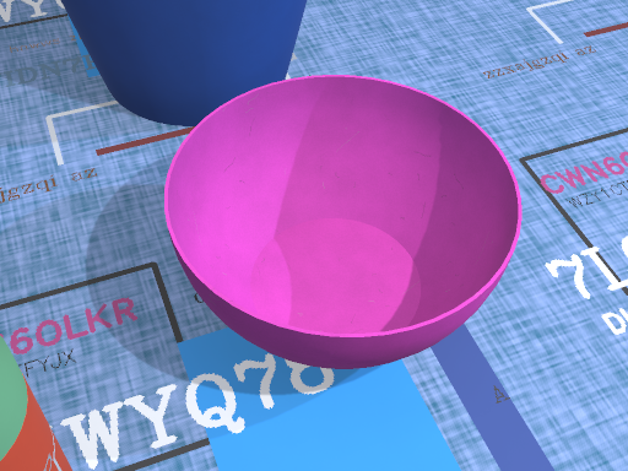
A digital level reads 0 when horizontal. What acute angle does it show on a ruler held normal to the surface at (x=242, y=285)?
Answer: 43 deg
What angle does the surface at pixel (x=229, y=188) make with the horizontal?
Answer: 61 deg
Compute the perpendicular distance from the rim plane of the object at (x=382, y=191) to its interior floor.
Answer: 6.9 cm
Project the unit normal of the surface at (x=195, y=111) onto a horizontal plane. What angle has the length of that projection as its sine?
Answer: 77 deg
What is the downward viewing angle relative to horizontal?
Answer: 50 deg
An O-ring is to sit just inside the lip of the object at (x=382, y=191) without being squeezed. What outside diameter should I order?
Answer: 15.0 cm
